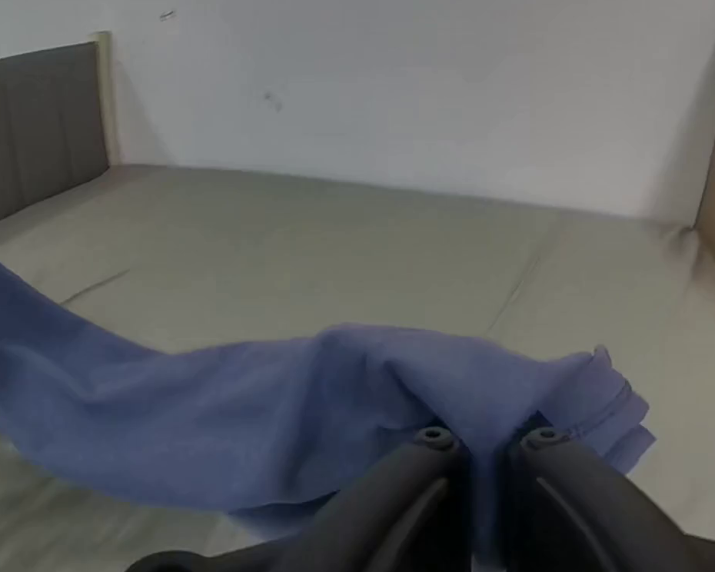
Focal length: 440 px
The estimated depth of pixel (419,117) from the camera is 81 cm.
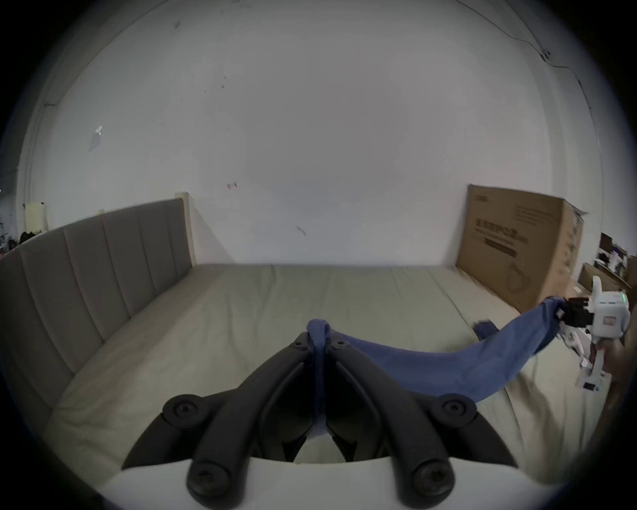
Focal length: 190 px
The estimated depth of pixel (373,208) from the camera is 86 cm.
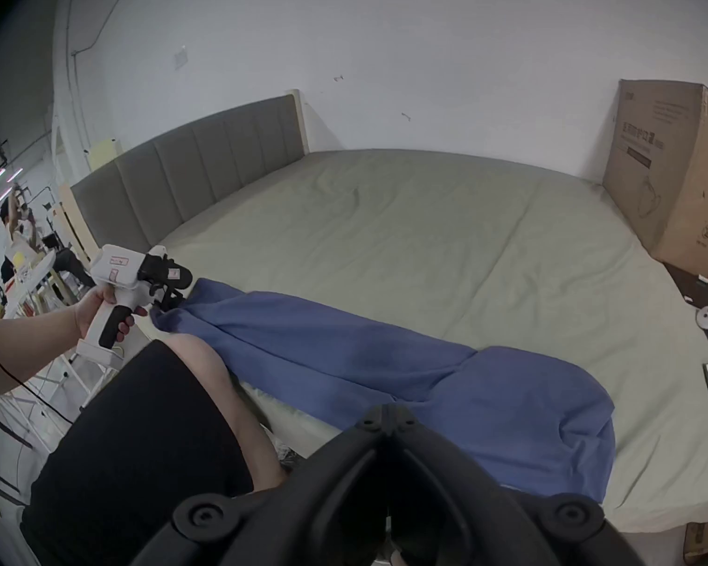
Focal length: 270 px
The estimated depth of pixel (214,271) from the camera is 55 cm.
